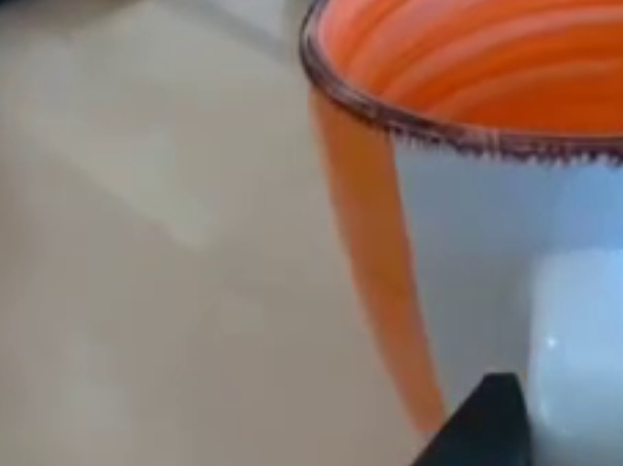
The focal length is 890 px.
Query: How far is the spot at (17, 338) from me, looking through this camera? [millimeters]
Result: about 271 mm
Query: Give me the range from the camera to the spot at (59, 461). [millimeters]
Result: about 230 mm
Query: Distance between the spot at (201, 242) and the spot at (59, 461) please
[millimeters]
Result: about 86 mm
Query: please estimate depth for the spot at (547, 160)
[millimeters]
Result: about 101 mm
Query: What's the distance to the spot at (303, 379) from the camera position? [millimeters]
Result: about 237 mm
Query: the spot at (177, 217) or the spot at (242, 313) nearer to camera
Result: the spot at (242, 313)
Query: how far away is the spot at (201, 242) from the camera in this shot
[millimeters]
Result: about 293 mm
